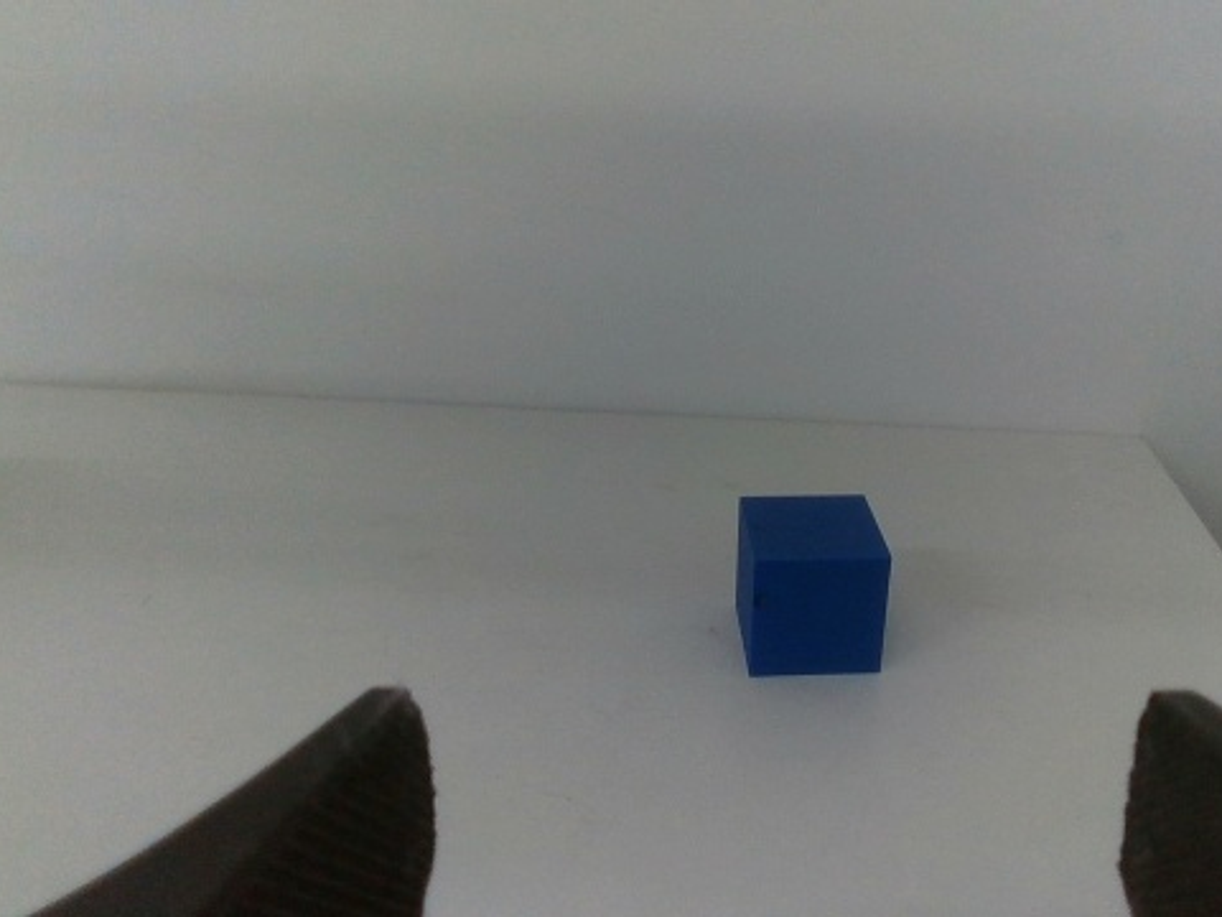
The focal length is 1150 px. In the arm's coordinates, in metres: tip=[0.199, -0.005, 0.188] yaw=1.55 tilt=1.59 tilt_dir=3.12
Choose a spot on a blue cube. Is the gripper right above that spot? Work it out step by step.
Blue cube: at (813, 584)
Spot straight below the gripper: below the image
Gap right in the image ≈ 0.024 m
Gap up in the image ≈ 0.276 m
Image right, in the arm's axes = (cos(yaw), sin(yaw)) = (cos(1.55), sin(1.55)) = (0.021, 1.000)
Image up, in the arm's axes = (-sin(yaw), cos(yaw)) = (-1.000, 0.021)
Move = gap right × image right + gap up × image up = 0.024 × (0.021, 1.000) + 0.276 × (-1.000, 0.021) = (-0.275, 0.030) m
Goal = tip + move = (0.199, -0.005) + (-0.275, 0.030) = (-0.076, 0.025) m
Length of the move = √((-0.275)² + 0.030²) = 0.277 m
Lined up (within 0.02 m)? 0.277 ≥ 0.02, so no
